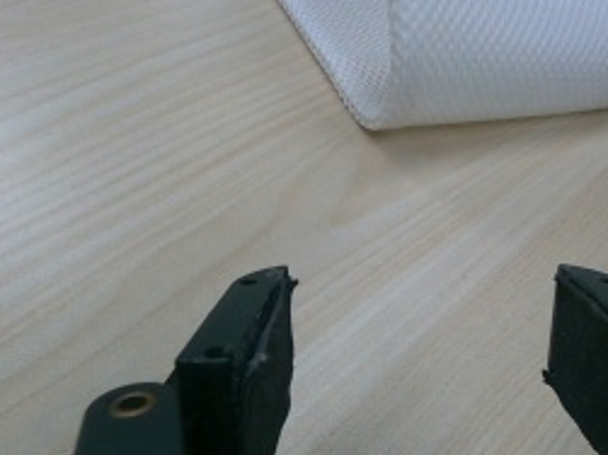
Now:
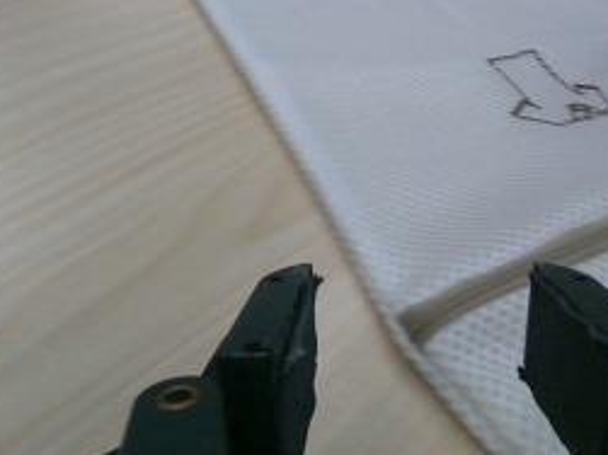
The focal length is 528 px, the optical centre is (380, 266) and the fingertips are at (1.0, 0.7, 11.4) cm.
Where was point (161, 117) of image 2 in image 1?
[247, 105]
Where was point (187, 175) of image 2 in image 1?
[275, 160]
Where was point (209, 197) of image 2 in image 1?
[296, 181]
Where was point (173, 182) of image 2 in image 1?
[261, 167]
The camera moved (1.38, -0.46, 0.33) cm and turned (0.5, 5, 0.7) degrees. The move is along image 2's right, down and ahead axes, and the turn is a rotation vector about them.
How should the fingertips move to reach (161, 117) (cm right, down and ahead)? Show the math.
Same point in image 1: (247, 105)
Lens distortion: small
Corrected for the turn = (247, 105) rotated by (-0.5, -5, -0.7) degrees = (195, 108)
Shift in x = 195 − 161 = 34 px
Pixels from centre = 195 − 380 = -185 px
Depth = (focal length × move right − pixels from centre × move ahead) ÷ shift = (528 × 1.38 − (-185) × 0.33) ÷ 34 = (728.64 − (-61.05)) ÷ 34 = 789.69 ÷ 34 = 23.2 cm
Right of the camera = (x − centre x) × depth ÷ focal length = (161 − 380) × 23.2 ÷ 528 = -9.6 cm
Down from the camera = (y − centre y) × depth ÷ focal length = (117 − 266) × 23.2 ÷ 528 = -6.5 cm
Offset = (right, down, depth) − fingertips = (-9.6, -6.5, 23.2) − (1.0, 0.7, 11.4) = (-10.6, -7.2, 11.8) cm
Between the fingers? no
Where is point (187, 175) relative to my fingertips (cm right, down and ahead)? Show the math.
Same point in image 1: (275, 160)
Lens distortion: small
Corrected for the turn = (275, 160) rotated by (-0.5, -5, -0.7) degrees = (225, 164)
Shift in x = 225 − 187 = 38 px
Pixels from centre = 225 − 380 = -155 px
Depth = (focal length × move right − pixels from centre × move ahead) ÷ shift = (528 × 1.38 − (-155) × 0.33) ÷ 38 = (728.64 − (-51.15)) ÷ 38 = 779.79 ÷ 38 = 20.5 cm
Right of the camera = (x − centre x) × depth ÷ focal length = (187 − 380) × 20.5 ÷ 528 = -7.5 cm
Down from the camera = (y − centre y) × depth ÷ focal length = (175 − 266) × 20.5 ÷ 528 = -3.5 cm
Offset = (right, down, depth) − fingertips = (-7.5, -3.5, 20.5) − (1.0, 0.7, 11.4) = (-8.5, -4.2, 9.1) cm
Between the fingers? no
